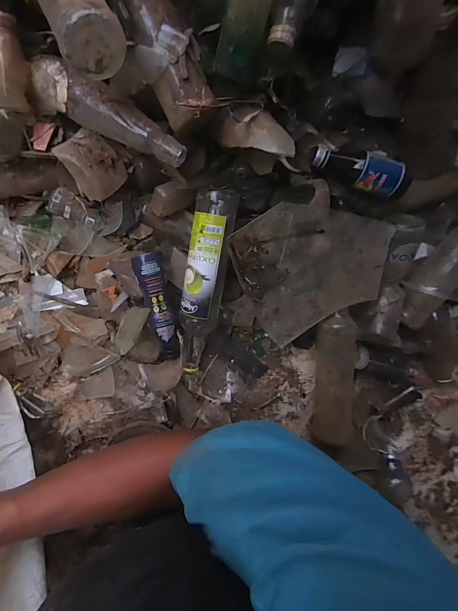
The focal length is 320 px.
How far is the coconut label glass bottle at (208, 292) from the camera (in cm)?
47.0
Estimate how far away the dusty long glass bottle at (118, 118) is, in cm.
41.4
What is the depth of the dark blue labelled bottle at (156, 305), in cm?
47.0
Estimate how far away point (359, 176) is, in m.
0.423
